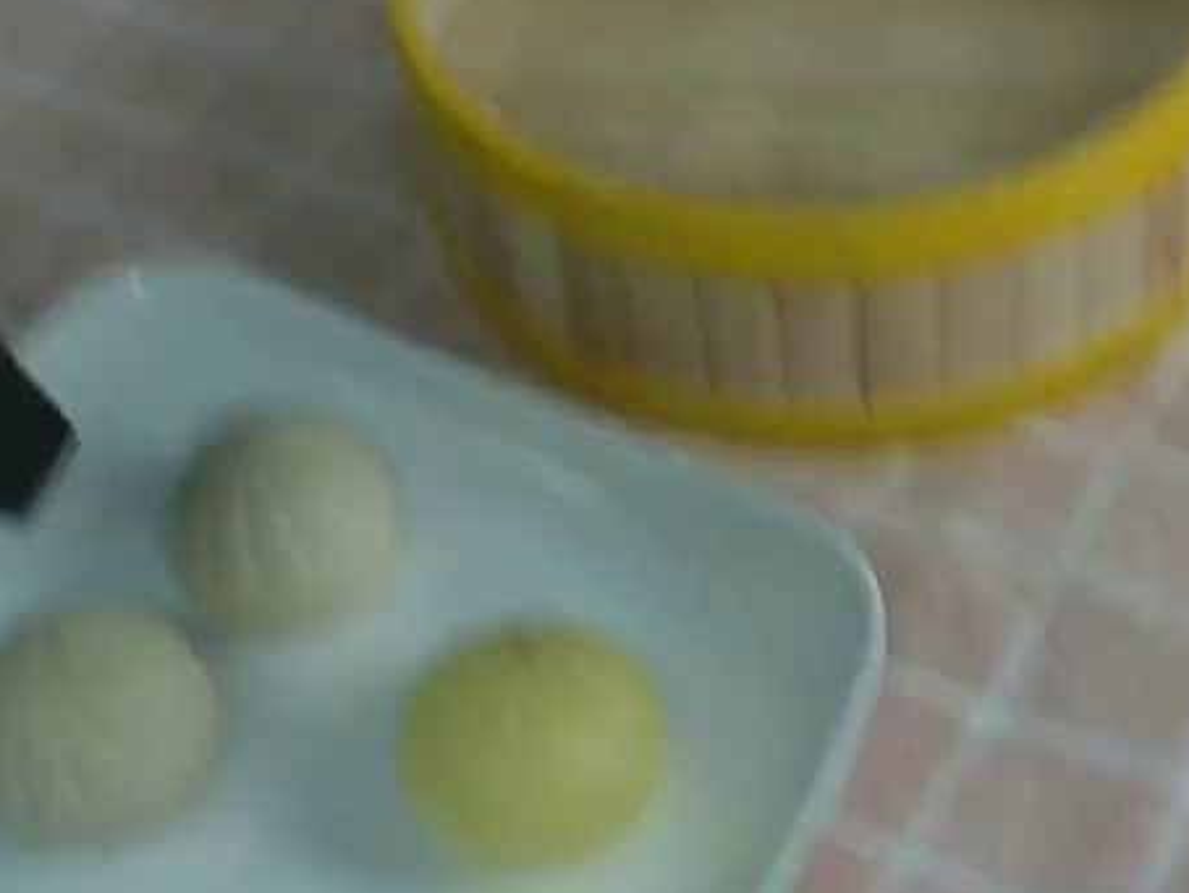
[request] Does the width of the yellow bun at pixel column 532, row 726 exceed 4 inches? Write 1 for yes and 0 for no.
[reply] 0
